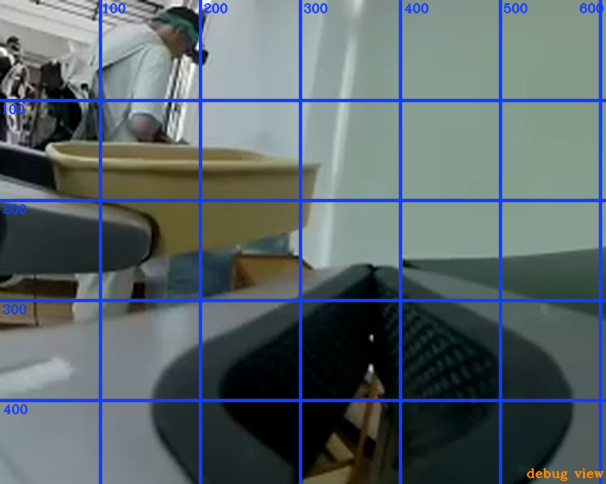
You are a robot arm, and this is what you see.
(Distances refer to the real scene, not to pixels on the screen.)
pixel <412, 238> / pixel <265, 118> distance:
1.08 m
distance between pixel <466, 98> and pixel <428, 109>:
0.18 m
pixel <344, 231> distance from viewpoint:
1.68 m
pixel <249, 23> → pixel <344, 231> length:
1.65 m
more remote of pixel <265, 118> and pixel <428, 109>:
pixel <265, 118>
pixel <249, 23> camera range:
2.11 m
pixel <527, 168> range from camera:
0.92 m
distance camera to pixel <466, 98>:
1.05 m
